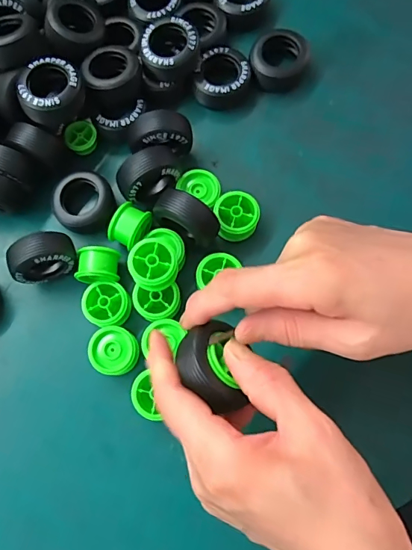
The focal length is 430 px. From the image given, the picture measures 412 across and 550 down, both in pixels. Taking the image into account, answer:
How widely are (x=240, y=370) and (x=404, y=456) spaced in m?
0.159

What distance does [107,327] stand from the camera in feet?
1.002

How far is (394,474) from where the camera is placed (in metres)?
0.310

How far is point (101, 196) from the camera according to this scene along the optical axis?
13.04 inches

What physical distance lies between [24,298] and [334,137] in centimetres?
28.7

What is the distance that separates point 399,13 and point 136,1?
235mm

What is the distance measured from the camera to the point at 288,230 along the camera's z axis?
1.139 ft

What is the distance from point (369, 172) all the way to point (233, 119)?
11.8 centimetres

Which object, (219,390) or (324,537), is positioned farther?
(219,390)

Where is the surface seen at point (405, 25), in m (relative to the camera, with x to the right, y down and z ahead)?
(0.172, -0.219, 0.395)

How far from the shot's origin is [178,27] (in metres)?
0.344

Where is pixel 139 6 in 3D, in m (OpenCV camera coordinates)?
(-0.060, -0.241, 0.373)

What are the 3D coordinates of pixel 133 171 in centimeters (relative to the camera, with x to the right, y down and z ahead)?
(-5.5, -7.7, 31.2)

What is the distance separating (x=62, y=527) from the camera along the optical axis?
0.948 ft

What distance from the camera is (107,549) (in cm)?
28.5

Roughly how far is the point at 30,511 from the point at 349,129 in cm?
38.0

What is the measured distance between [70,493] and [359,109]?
0.375 metres

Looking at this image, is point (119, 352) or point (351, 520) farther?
point (119, 352)

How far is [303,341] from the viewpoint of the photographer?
0.233 metres

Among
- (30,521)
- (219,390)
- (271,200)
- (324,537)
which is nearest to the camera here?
(324,537)

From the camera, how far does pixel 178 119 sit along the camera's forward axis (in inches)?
12.73

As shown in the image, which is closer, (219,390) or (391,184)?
(219,390)

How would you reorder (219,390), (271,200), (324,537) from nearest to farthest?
(324,537) < (219,390) < (271,200)
